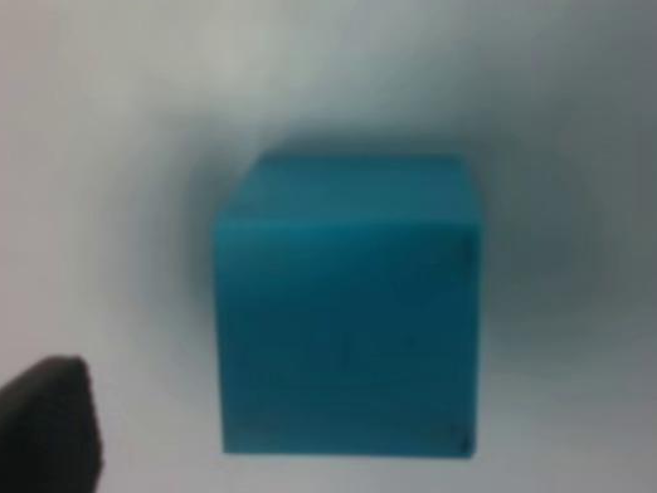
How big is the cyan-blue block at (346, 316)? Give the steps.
Real span ≈ 5.2 cm
Edge pixels: (346, 157), (346, 453)
Span in pixels = 453 - 157 = 296 px
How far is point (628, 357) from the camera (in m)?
0.151
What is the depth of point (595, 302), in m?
0.148
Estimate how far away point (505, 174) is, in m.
0.142
